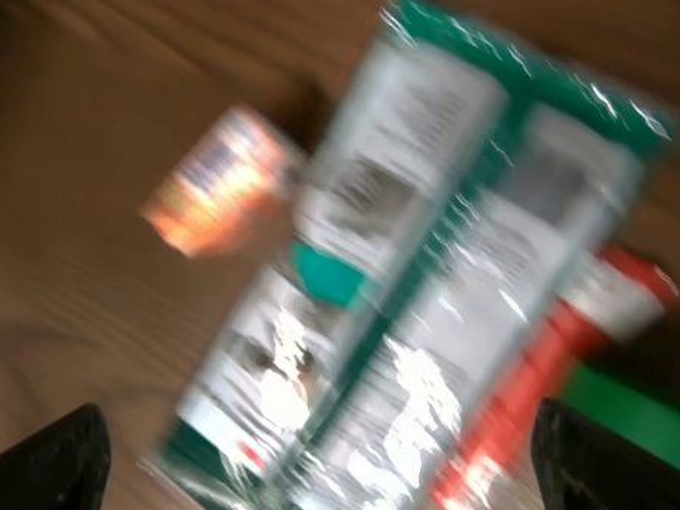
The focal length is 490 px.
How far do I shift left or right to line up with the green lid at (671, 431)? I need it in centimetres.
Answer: right: 13.1 cm
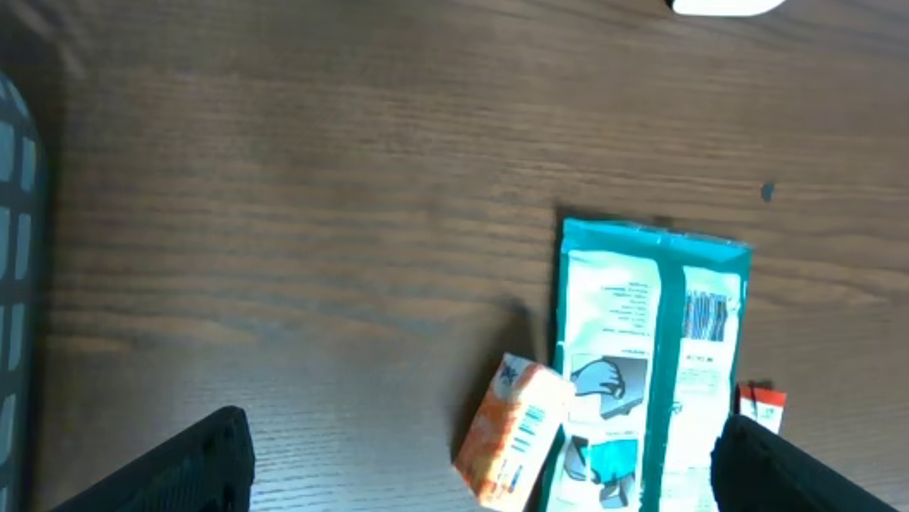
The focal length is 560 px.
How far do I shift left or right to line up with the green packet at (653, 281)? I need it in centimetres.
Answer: right: 9.9 cm
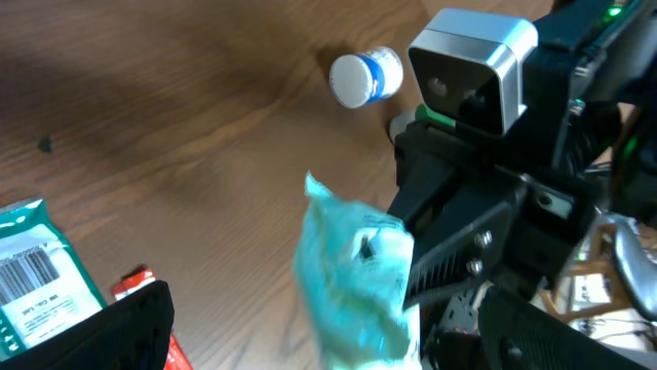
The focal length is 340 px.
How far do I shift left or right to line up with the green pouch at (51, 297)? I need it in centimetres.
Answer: left: 21.9 cm
